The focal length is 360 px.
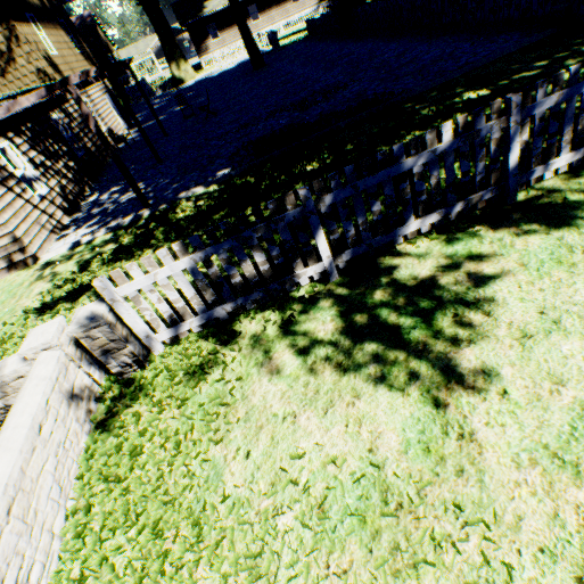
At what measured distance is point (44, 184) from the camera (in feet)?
37.9

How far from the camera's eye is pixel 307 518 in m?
2.69

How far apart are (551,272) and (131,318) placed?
4.66 meters

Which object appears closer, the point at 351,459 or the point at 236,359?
the point at 351,459

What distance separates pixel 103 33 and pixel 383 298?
2704 inches

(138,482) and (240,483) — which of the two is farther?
(138,482)

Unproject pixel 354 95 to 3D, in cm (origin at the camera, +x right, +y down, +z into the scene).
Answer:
(195, -611, 1157)

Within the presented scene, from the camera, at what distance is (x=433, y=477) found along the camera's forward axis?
2.61 metres

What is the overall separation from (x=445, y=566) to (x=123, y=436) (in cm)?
322

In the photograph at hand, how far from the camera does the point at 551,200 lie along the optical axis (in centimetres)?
452

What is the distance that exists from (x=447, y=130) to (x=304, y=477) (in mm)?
3895

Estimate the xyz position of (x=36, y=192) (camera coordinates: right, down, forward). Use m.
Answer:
(-12.30, -4.74, 17.87)

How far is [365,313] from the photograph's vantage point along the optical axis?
163 inches

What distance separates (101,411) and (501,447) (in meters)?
4.25

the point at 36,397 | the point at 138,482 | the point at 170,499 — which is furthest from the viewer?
the point at 36,397

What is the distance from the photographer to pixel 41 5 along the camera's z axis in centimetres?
1852

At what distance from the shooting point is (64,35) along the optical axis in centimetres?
1987

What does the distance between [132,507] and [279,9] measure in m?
51.9

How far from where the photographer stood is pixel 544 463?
2.44 metres

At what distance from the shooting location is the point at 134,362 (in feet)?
15.2

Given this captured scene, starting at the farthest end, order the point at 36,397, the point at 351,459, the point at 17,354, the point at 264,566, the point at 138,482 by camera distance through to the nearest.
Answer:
the point at 17,354
the point at 36,397
the point at 138,482
the point at 351,459
the point at 264,566

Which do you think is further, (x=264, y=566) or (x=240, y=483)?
(x=240, y=483)

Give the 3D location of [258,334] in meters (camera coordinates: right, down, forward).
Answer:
(-0.41, 0.53, 4.49)
